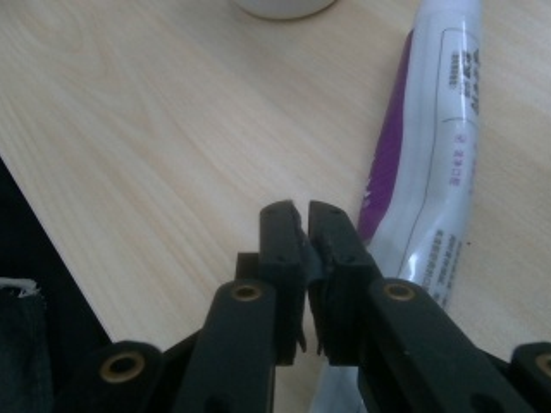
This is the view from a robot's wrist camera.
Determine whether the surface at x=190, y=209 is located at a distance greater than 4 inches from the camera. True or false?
True.
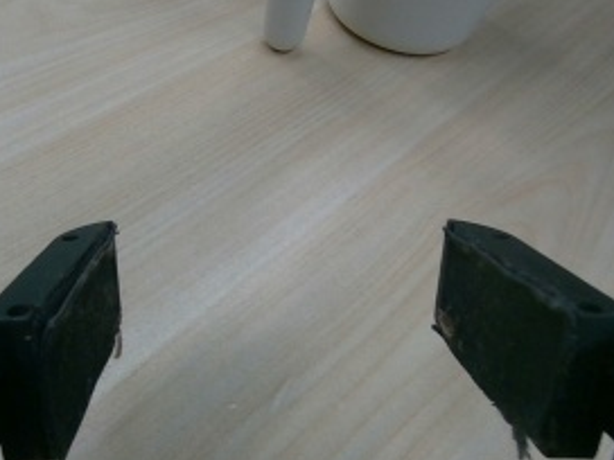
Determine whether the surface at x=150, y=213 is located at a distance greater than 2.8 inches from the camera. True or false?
True.
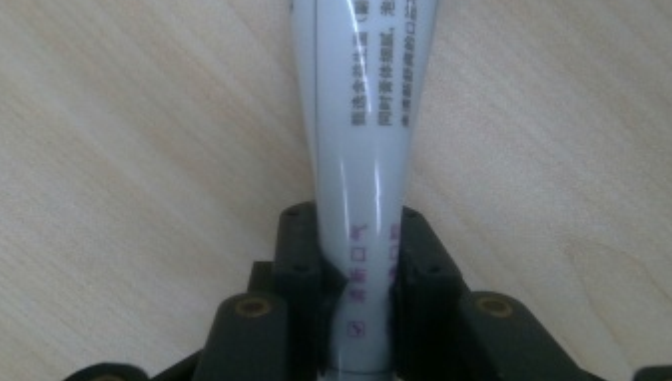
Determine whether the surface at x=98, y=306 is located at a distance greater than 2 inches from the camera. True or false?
True.
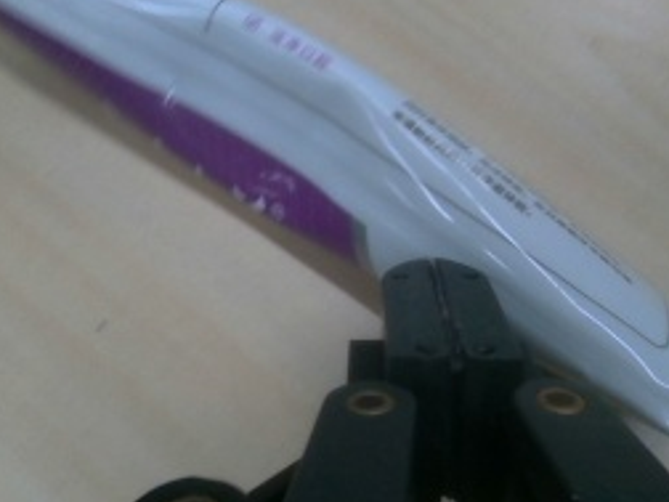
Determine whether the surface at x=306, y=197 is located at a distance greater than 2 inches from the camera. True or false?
True.
